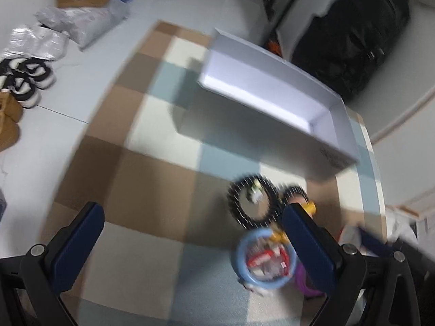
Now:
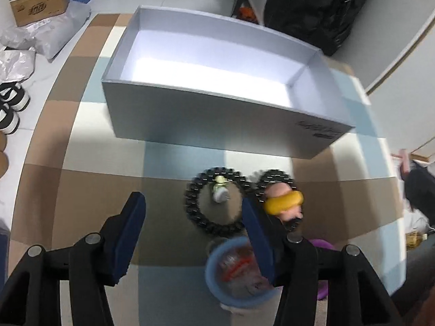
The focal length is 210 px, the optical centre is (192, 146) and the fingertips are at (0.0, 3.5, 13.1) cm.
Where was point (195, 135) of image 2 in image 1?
[241, 145]
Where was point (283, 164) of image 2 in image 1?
[300, 182]
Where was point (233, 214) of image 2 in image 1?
[261, 213]
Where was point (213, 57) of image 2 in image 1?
[258, 86]
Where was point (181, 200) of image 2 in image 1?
[225, 194]
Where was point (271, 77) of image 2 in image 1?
[299, 114]
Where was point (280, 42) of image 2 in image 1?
[314, 87]
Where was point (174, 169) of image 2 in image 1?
[222, 169]
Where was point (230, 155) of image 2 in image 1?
[263, 166]
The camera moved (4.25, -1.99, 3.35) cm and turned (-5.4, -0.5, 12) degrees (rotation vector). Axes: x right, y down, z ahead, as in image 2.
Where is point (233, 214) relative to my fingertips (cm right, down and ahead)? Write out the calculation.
In image 1: (261, 213)
Lens distortion: too large to triangulate
Depth ~ 14.5 cm
Right of the camera ~ 3.0 cm
Down from the camera ~ 5.0 cm
Offset = (right, down, depth) - fingertips = (3.0, 5.0, 14.5) - (0.0, 3.5, 13.1) = (3.0, 1.5, 1.4) cm
Is that point where the fingertips would close? maybe
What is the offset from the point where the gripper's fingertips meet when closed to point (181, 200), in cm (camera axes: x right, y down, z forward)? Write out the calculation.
In image 1: (225, 194)
Lens distortion: small
With the camera's turn undone = (225, 194) rotated by (5.4, 0.5, -12) degrees = (233, 166)
Shift in x = 233 - 181 = 52 px
Pixels from centre = 233 - 192 = 41 px
Depth = (focal length * move right - pixels from centre * move ahead) / shift = (210 * 4.25 - 41 * 3.35) / 52 = (892.5 - 137.35) / 52 = 755.15 / 52 = 14.5 cm
Right of the camera = (x - centre x) * depth / focal length = (181 - 192) * 14.5 / 210 = -0.8 cm
Down from the camera = (y - centre y) * depth / focal length = (200 - 146) * 14.5 / 210 = 3.7 cm
Offset = (right, down, depth) - fingertips = (-0.8, 3.7, 14.5) - (0.0, 3.5, 13.1) = (-0.8, 0.2, 1.4) cm
Is that point where the fingertips would close? maybe
